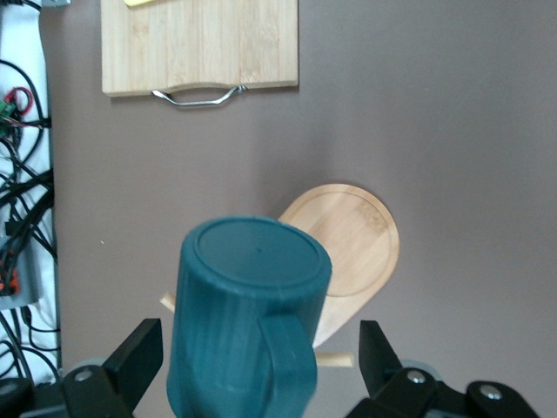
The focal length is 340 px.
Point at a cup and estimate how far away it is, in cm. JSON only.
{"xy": [254, 274], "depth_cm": 14.8}
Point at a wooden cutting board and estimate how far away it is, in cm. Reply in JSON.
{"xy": [165, 45], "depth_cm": 39.8}
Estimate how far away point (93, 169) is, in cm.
43.3
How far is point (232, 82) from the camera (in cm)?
38.9
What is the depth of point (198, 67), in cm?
39.3
